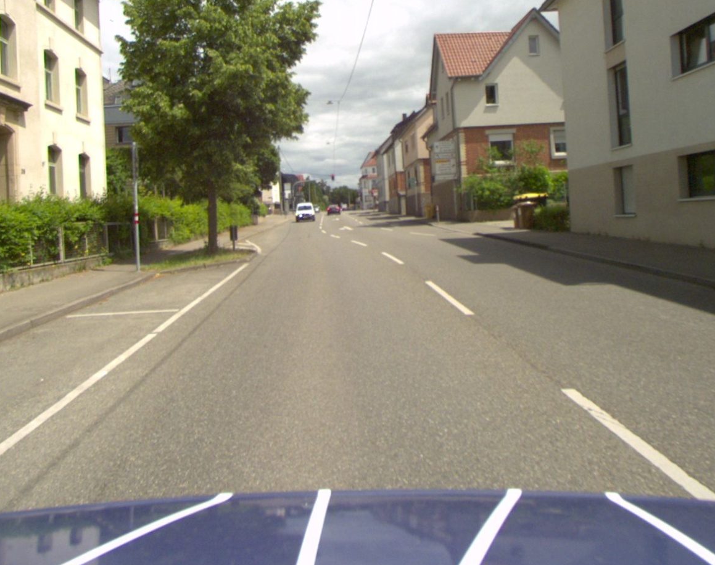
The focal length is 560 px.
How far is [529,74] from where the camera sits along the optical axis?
3104cm

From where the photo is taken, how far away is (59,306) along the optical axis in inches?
379

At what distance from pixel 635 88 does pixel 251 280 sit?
11.1 m

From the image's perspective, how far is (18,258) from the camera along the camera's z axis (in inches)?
431

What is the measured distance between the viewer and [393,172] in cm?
6403

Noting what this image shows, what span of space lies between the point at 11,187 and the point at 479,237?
653 inches

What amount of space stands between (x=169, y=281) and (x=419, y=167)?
3575cm

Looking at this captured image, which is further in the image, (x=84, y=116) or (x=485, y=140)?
(x=485, y=140)

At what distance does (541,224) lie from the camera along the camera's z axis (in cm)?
2176

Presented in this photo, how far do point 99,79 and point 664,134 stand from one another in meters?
23.6

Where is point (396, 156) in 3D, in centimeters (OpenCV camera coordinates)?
(405, -1374, 5980)

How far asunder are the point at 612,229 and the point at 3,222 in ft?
51.2

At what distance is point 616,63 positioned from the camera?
15.3 meters

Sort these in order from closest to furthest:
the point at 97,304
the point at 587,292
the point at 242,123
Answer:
1. the point at 587,292
2. the point at 97,304
3. the point at 242,123

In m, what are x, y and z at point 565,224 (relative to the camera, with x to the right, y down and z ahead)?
(7.14, -2.09, 19.87)

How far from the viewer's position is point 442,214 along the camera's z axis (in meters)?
38.1

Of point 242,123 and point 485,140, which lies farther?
point 485,140

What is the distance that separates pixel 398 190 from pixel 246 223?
25411 mm

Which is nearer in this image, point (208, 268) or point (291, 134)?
point (208, 268)

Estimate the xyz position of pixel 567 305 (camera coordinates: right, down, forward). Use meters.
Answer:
(2.99, 0.29, 8.39)

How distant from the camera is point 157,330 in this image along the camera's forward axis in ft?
26.2

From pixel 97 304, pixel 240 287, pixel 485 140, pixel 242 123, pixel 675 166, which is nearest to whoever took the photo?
pixel 97 304

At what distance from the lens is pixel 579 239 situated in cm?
1674
